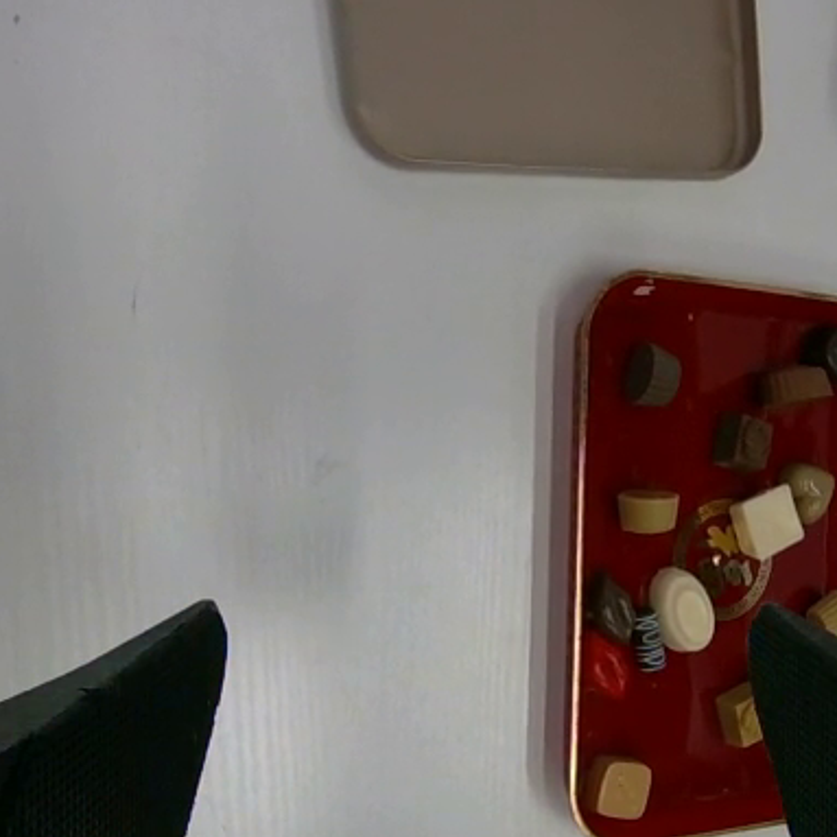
tool tip to the red tray seen at (728, 331) along axis ... 22.7 cm.
the chocolate seen at (744, 438) forward separation from fingertips along the gripper's pointing direction ... 18.3 cm.
the chocolate seen at (744, 438) horizontal side vs hand ... Right.
